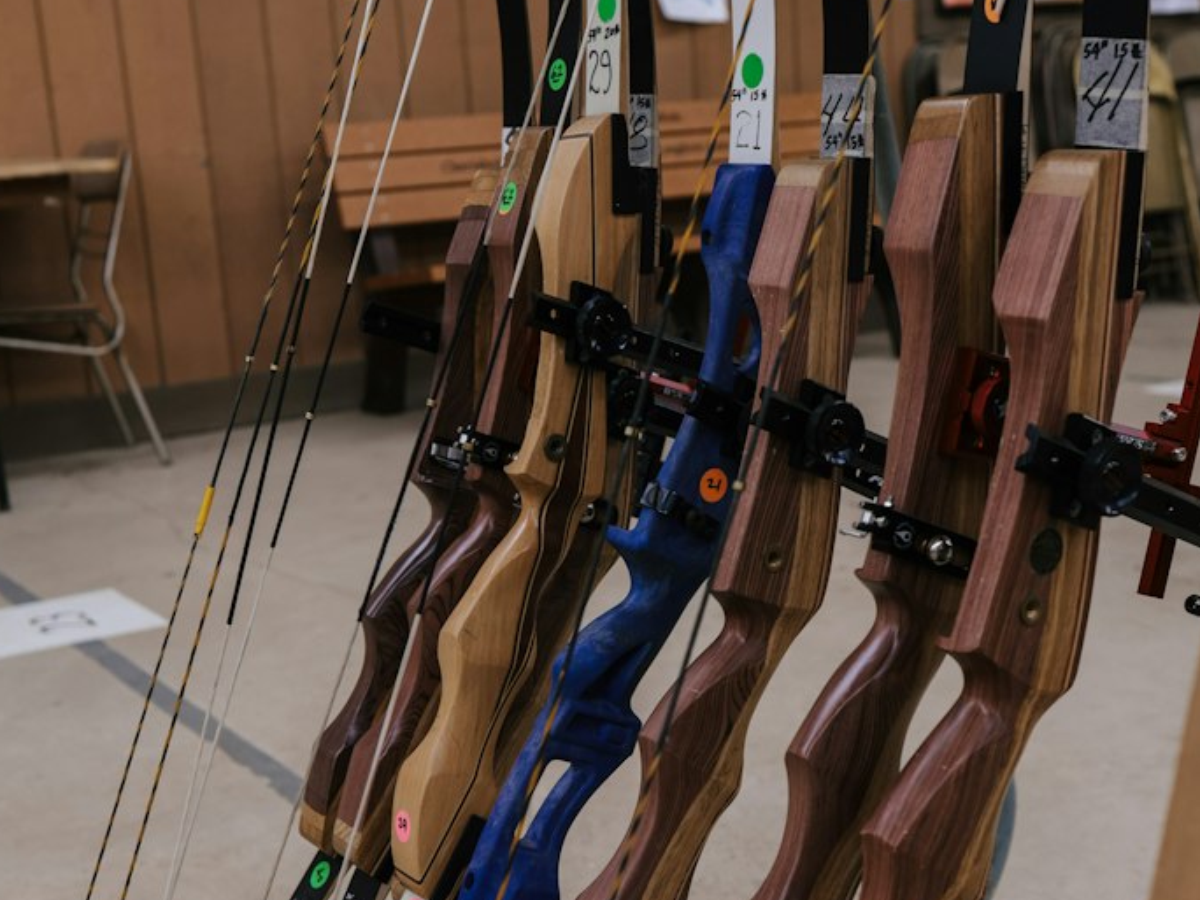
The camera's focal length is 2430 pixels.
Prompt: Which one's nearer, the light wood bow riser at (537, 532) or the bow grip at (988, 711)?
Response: The bow grip.

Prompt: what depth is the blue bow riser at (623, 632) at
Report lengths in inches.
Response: Approx. 59.2 inches.

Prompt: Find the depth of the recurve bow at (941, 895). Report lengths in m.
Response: Approx. 1.263 metres.

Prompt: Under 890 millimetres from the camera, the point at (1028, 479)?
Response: Nope.

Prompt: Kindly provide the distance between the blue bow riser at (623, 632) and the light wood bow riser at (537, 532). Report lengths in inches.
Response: Approx. 4.1 inches.

